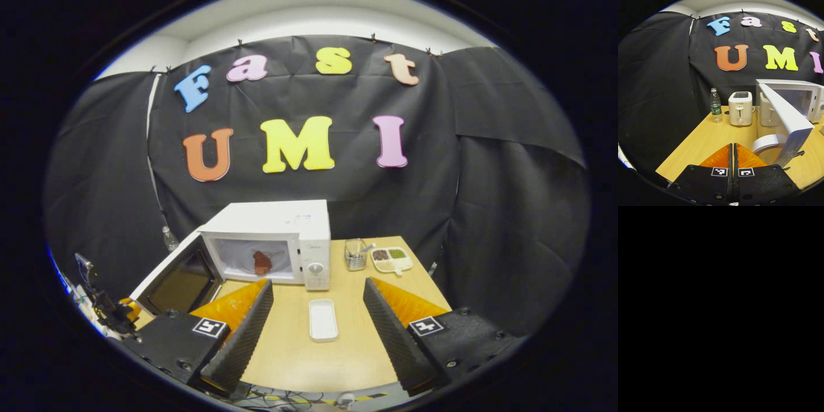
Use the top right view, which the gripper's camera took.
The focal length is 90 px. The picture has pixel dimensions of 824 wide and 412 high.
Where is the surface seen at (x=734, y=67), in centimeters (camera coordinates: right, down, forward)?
(10.2, -33.3, 70.7)

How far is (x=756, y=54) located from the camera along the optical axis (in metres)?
0.64

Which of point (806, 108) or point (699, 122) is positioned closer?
point (806, 108)

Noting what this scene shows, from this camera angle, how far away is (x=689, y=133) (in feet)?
2.57

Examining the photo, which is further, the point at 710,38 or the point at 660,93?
the point at 710,38

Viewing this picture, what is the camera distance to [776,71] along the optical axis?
0.64 metres

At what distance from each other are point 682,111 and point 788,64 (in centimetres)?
104.5

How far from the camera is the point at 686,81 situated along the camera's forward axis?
0.72m

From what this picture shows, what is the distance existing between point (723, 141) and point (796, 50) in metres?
1.05

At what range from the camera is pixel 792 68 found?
58.6 centimetres

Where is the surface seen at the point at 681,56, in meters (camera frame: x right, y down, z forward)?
(-0.355, -0.438, 0.633)

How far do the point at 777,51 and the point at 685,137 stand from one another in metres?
1.24

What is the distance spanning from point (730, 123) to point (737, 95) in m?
0.17

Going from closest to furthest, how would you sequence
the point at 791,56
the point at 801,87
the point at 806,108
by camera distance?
the point at 801,87
the point at 806,108
the point at 791,56

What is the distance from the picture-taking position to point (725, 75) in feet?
2.40

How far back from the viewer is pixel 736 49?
658 millimetres

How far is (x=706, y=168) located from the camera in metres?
0.07

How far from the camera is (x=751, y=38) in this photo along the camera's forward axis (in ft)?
1.96

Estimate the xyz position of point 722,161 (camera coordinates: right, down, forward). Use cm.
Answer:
(-0.1, 7.7, 8.7)

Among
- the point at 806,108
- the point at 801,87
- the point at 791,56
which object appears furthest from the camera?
the point at 791,56

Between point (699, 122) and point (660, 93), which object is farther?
point (699, 122)

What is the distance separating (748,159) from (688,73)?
79.5cm

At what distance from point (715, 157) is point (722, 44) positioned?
2.874ft
